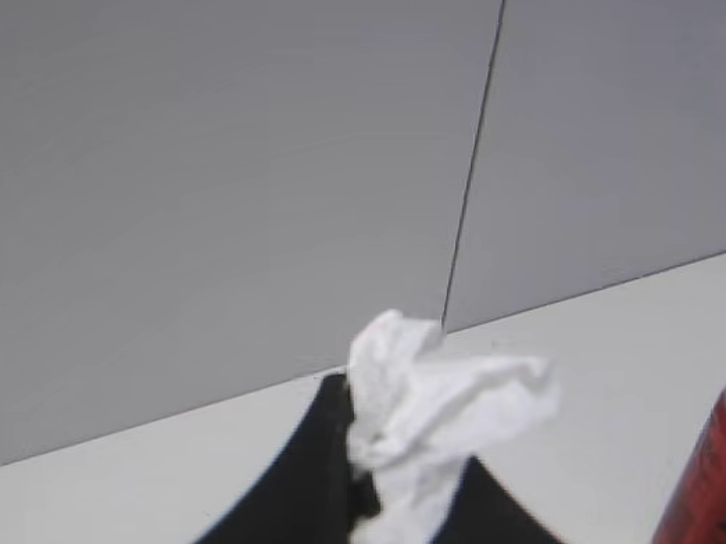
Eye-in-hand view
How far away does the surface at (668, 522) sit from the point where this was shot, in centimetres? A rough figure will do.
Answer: 31 cm
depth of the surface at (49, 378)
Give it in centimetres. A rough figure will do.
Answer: 38 cm
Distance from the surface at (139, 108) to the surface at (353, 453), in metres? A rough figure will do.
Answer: 0.27 m
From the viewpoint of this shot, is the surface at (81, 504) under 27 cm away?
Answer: no
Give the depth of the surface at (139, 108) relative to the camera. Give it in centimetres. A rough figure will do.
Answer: 32 cm
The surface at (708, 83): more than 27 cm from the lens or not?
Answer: yes
